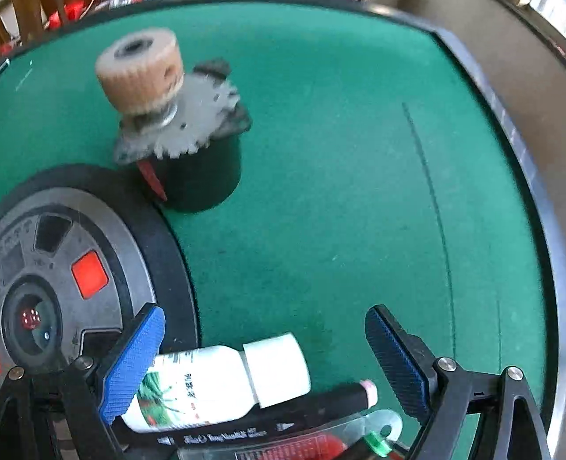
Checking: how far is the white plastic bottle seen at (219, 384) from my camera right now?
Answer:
8.7 centimetres
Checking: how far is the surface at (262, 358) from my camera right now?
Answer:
9.5 centimetres
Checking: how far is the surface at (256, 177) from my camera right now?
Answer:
15.8 centimetres
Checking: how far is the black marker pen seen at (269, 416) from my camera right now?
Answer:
9.7 centimetres
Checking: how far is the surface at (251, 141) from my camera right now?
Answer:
16.9 centimetres
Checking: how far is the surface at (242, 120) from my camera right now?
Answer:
10.7 centimetres
